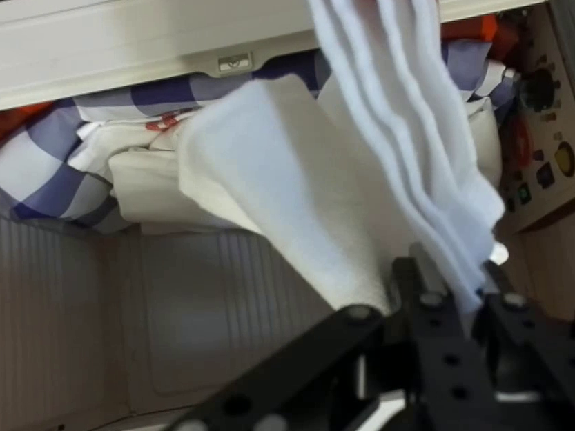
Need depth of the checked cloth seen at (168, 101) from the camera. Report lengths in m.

0.374

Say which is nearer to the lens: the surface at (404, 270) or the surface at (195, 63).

surface at (404, 270)

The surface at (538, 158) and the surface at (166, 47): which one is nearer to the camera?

surface at (166, 47)

